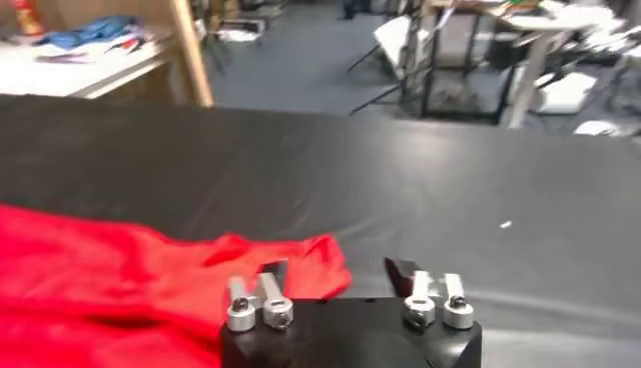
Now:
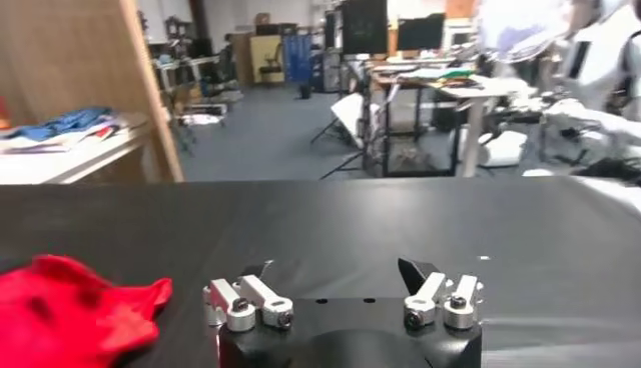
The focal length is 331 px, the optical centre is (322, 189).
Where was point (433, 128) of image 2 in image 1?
[486, 63]
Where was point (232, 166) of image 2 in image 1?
[265, 89]
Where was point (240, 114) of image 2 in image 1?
[278, 33]
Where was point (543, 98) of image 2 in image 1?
[628, 36]
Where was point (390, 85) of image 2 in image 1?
[443, 9]
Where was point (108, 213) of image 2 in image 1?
[125, 134]
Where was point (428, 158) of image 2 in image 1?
[474, 97]
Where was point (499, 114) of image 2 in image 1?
[567, 52]
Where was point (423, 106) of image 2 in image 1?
[478, 36]
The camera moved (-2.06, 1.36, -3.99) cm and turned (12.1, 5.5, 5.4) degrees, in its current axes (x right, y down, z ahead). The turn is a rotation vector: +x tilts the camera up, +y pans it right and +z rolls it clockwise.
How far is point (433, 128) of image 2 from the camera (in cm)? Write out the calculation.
In image 1: (486, 63)
Lens distortion: small
With the camera's turn undone = (486, 63) rotated by (-12.1, -5.5, -5.4) degrees = (432, 130)
Shift in y = 130 − 128 = 2 px, too small to triangulate
Depth by eye ≈ 365.3 cm
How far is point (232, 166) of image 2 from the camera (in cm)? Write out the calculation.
In image 1: (265, 89)
Lens distortion: small
With the camera's turn undone = (265, 89) rotated by (-12.1, -5.5, -5.4) degrees = (229, 167)
Shift in x = 229 − 232 = -3 px, too small to triangulate
Depth by eye ≈ 299.7 cm
